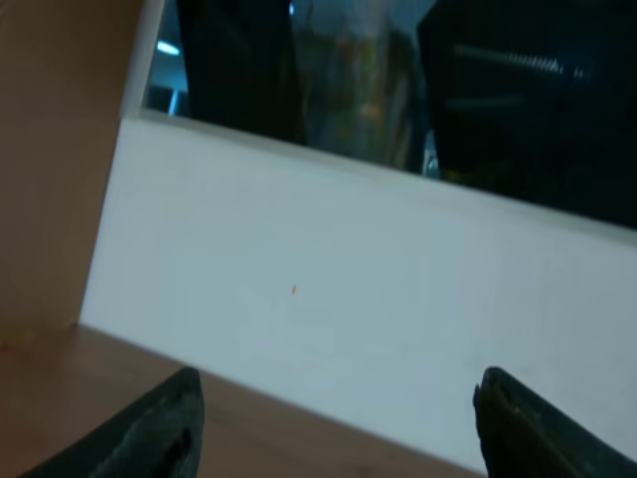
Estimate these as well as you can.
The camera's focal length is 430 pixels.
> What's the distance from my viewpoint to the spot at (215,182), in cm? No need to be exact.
Approximately 69 centimetres
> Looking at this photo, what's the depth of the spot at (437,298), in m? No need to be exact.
Approximately 0.60 metres
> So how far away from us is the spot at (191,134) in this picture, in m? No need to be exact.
Approximately 0.69 metres
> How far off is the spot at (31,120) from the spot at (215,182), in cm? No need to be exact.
Approximately 25 centimetres
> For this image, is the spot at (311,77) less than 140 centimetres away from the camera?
Yes
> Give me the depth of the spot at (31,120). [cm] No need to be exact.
Approximately 56 centimetres
